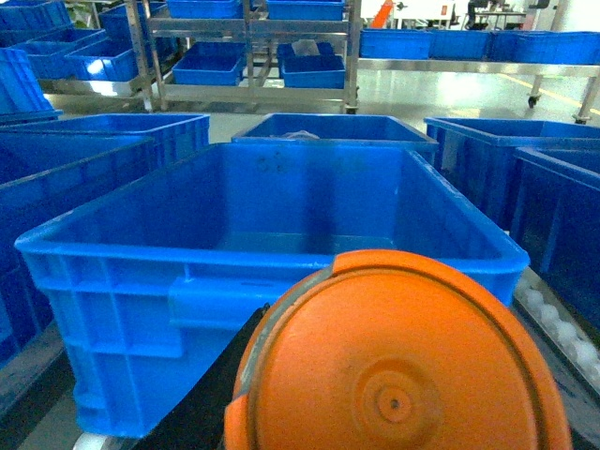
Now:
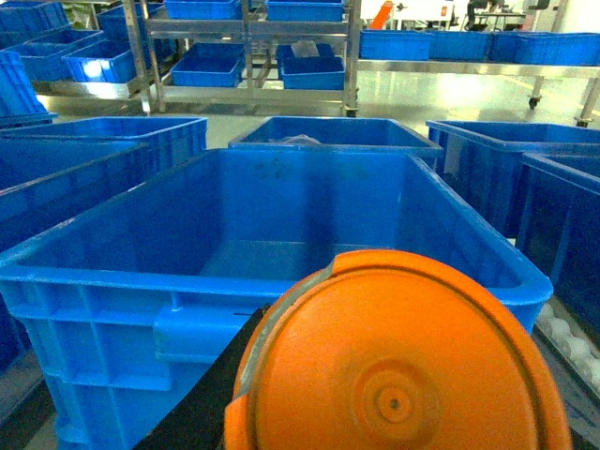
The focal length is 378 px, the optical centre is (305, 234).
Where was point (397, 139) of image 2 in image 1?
[396, 134]
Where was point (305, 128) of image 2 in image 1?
[305, 125]
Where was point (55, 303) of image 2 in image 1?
[78, 275]
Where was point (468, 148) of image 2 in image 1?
[464, 143]
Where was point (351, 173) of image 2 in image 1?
[350, 167]
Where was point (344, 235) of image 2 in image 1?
[343, 226]
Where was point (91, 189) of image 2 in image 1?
[100, 180]
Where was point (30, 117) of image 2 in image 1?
[36, 114]
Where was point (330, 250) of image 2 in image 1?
[330, 242]
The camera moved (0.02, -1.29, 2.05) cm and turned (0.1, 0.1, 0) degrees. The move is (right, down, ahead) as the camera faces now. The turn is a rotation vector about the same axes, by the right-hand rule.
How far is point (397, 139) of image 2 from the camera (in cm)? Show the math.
Same point in image 1: (396, 134)
Lens distortion: small
Corrected for the turn = (396, 134) rotated by (-0.1, -0.1, 0) degrees = (395, 135)
Disparity in y = 135 - 139 = -4 px, too small to triangulate
Depth by eye ≈ 88.7 cm
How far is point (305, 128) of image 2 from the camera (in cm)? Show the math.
Same point in image 1: (305, 125)
Lens distortion: small
Corrected for the turn = (305, 125) rotated by (-0.1, -0.1, 0) degrees = (304, 126)
Disparity in y = 126 - 128 = -2 px, too small to triangulate
Depth by eye ≈ 102.3 cm
